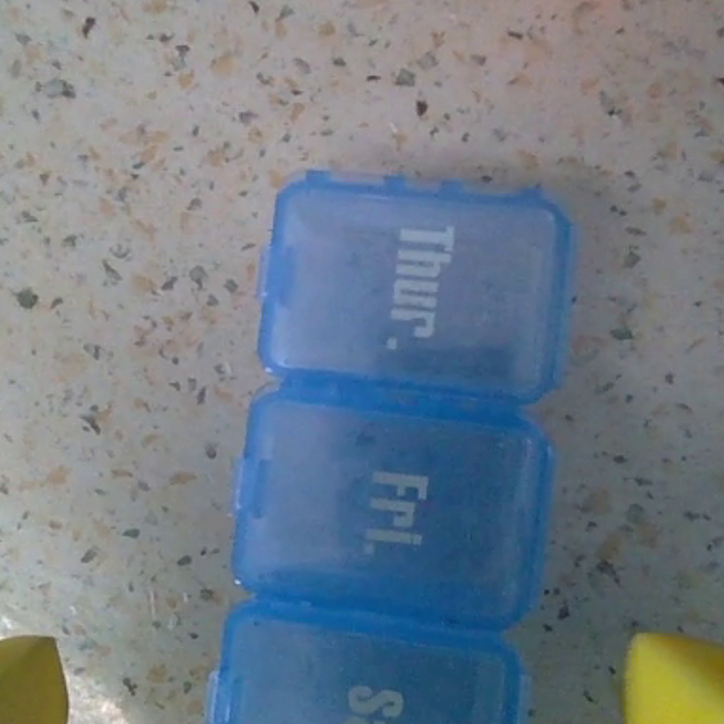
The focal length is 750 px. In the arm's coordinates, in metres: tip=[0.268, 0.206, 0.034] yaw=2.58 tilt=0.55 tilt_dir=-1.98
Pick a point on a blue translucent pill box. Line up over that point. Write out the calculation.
Blue translucent pill box: at (389, 514)
Spot straight below the gripper: (345, 663)
Offset right in the image ≈ 0.007 m
Offset up in the image ≈ 0.020 m
Image right, in the arm's axes = (cos(yaw), sin(yaw)) = (cos(2.58), sin(2.58)) = (-0.846, 0.533)
Image up, in the arm's axes = (-sin(yaw), cos(yaw)) = (-0.533, -0.846)
Move = offset right × image right + offset up × image up = 0.007 × (-0.846, 0.533) + 0.020 × (-0.533, -0.846) = (-0.017, -0.013) m
Goal = tip + move = (0.268, 0.206) + (-0.017, -0.013) = (0.251, 0.193) m
Length of the move = √((-0.017)² + (-0.013)²) = 0.021 m
Lined up before the move (within 0.02 m)? 0.021 ≥ 0.02, so no
